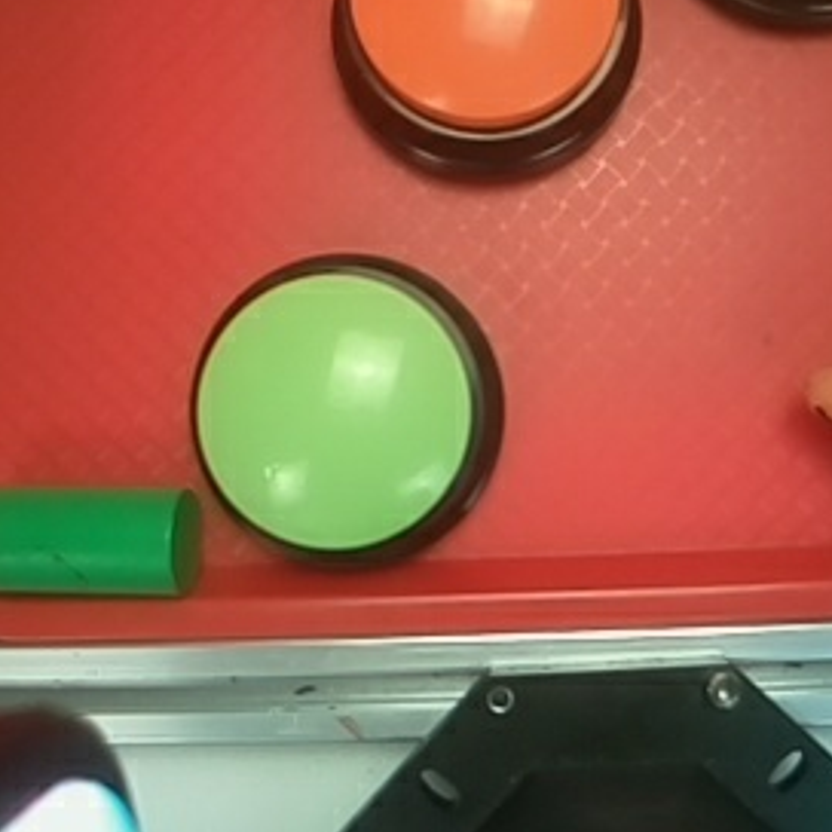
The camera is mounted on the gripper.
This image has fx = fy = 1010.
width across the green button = 0.070 m
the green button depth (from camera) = 0.254 m
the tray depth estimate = 0.292 m
